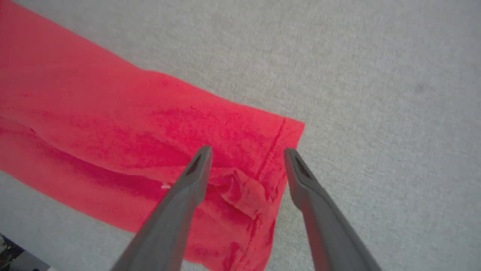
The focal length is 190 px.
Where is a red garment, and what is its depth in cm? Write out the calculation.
Location: (107, 124)
Opposite edges: (97, 218), (158, 72)
Span in the image = √((158 - 97)² + (218 - 72)²) = 158 px
Physical span ≈ 13.3 cm
Distance = focal length · physical span / span in the image = 190 · 13.3 / 158 = 16.0 cm
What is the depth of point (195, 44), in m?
0.174
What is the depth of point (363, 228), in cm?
14.8
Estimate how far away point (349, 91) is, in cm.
16.7
